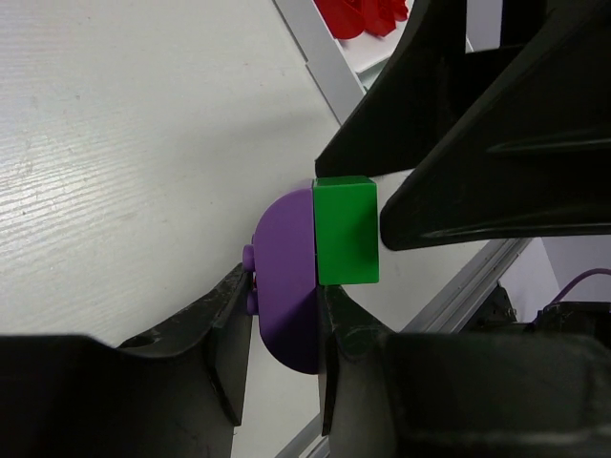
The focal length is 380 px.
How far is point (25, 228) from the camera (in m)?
0.212
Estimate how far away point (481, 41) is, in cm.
58.5
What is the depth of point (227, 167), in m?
0.299
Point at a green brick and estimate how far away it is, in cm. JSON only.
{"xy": [345, 200], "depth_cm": 11.4}
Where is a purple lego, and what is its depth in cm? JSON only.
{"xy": [281, 255], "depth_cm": 11.8}
